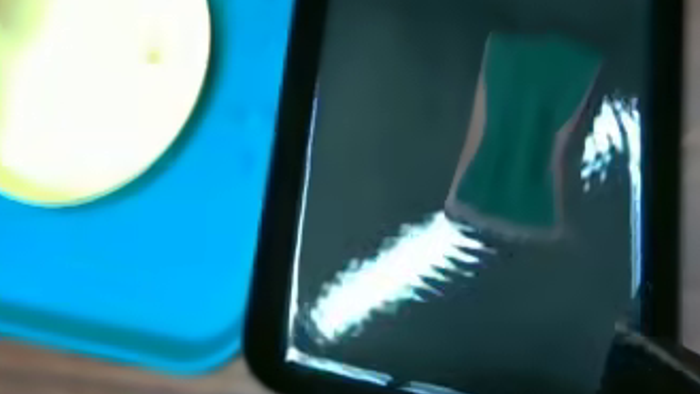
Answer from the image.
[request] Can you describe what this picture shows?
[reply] A blurry close view shows a shiny black tray holding a dark green object that narrows in the middle, next to a blue tray or board with a pale, round, yellowish item on it.
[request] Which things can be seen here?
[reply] Black tray, dark green object, blue tray or board, pale round item
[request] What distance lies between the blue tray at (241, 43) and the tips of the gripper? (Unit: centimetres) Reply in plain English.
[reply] It measures 33.2 centimetres.
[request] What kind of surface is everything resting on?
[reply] It looks like a brown wooden surface, seen at the edges of the photo.
